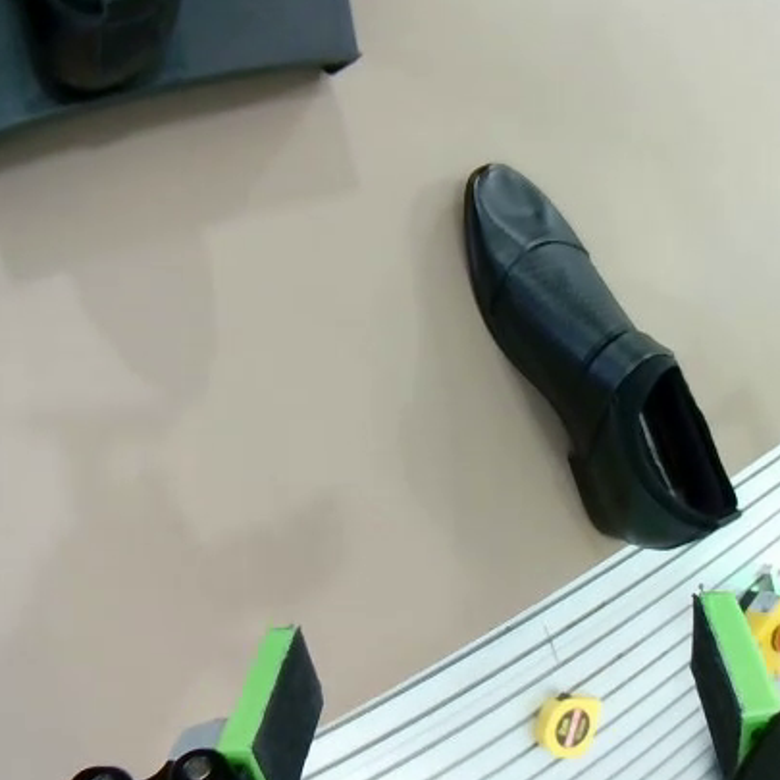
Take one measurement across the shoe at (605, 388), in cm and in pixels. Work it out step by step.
Actual size: about 26.9 cm
Endpoints: (485, 165), (688, 541)
Apparent size = sqrt((688 - 485)^2 + (541 - 165)^2) = 427 px
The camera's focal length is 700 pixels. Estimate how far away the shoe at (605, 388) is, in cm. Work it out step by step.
Depth = focal length * actual size / apparent size = 700 * 26.9 / 427 = 44.1 cm
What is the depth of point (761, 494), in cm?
77.8
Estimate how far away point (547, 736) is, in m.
0.599
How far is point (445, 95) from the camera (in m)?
0.440
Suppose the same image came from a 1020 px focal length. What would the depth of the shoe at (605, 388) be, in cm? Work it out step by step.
Depth = focal length * actual size / apparent size = 1020 * 26.9 / 427 = 64.3 cm
